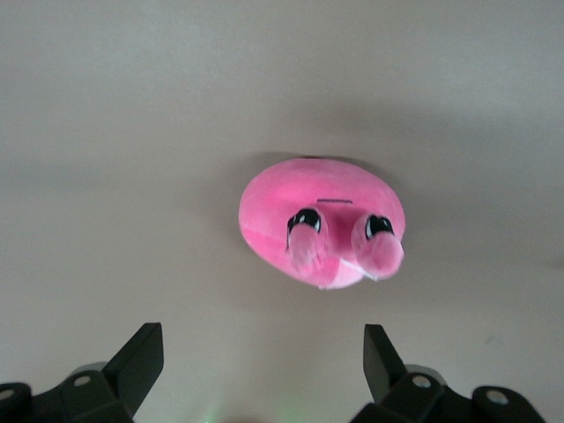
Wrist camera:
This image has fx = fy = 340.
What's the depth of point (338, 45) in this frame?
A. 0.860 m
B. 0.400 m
B. 0.400 m
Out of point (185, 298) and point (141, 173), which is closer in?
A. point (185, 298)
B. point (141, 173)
B. point (141, 173)
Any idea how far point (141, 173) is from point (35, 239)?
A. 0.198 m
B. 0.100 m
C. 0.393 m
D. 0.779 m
A. 0.198 m
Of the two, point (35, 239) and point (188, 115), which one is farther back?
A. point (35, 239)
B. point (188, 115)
A. point (35, 239)
